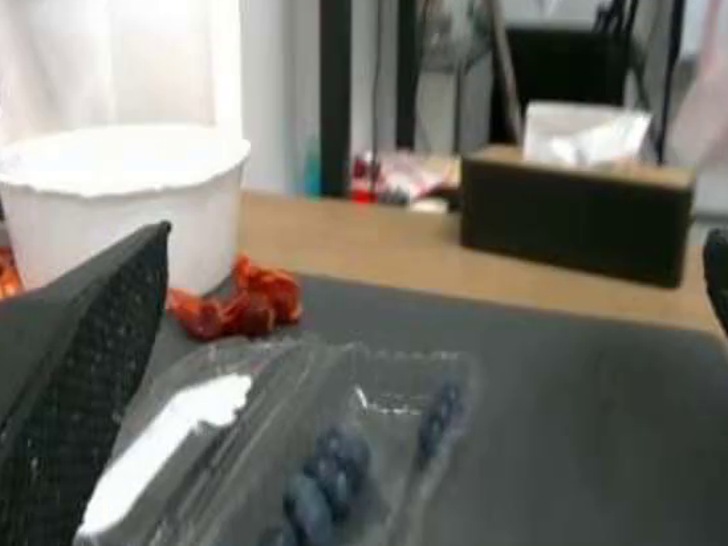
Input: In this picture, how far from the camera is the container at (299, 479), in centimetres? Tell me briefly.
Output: The container at (299, 479) appears at a camera distance of 33.8 centimeters.
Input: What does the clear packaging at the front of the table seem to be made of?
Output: It seems to be made of thin, transparent plastic.
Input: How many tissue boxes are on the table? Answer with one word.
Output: One
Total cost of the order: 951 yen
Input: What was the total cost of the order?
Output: 951 yen
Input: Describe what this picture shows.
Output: A table with a dark mat holds a white tub, some crumpled reddish-orange pieces, a clear plastic package with dark blue round items, and a dark tissue box farther back, with black gripper parts at the edges.
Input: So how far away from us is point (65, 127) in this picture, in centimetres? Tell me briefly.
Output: The range from the camera to point (65, 127) is 93.5 centimeters.
